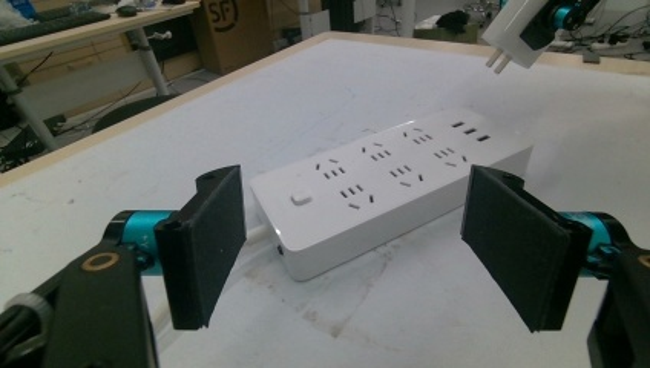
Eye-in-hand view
Determine whether the surface at (453, 252) is positioned at a distance of less than 3.9 in from the camera. True or false? False
Report the depth value at the charger near (520, 31). (in inches) No need to be exact. Number only. 10
Quick one: depth of the surface at (451, 292)? (in inches) No need to be exact. Number only. 8
Tell me: the surface at (25, 40) or the surface at (532, 174), which is nearer the camera? surface at (532, 174)
In terms of distance from the camera, does the surface at (26, 129) exceed the surface at (532, 175)? True or false? True
Taking depth into account, what's the distance between the surface at (451, 292) and the charger near (520, 31)? (in inches) No need to be exact. Number only. 8
